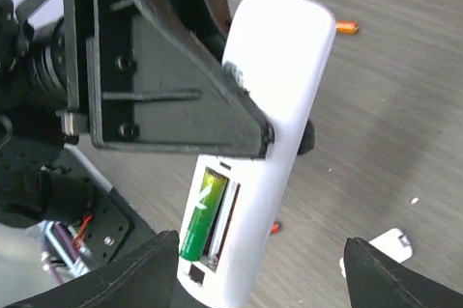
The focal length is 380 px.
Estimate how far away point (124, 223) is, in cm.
45.7
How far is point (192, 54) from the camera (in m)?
0.147
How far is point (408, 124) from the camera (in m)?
0.325
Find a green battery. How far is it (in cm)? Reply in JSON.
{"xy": [215, 182], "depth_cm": 16.4}
